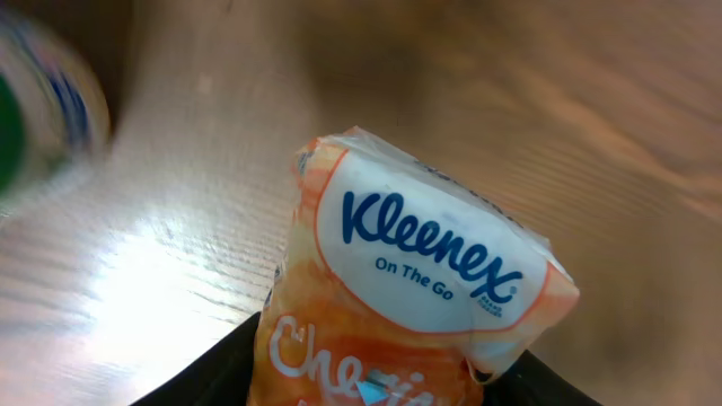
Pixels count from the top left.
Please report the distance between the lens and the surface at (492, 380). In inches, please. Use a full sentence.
The z-distance from the camera to the surface at (492, 380) is 2.6 inches.
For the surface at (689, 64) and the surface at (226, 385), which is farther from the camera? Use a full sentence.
When the surface at (689, 64) and the surface at (226, 385) are compared by camera distance, the farther is the surface at (689, 64).
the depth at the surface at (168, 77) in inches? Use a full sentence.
The surface at (168, 77) lies at roughly 6.1 inches from the camera.
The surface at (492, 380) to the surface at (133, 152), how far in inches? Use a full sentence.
In the real scene, the surface at (492, 380) and the surface at (133, 152) are separated by 6.6 inches, point to point.
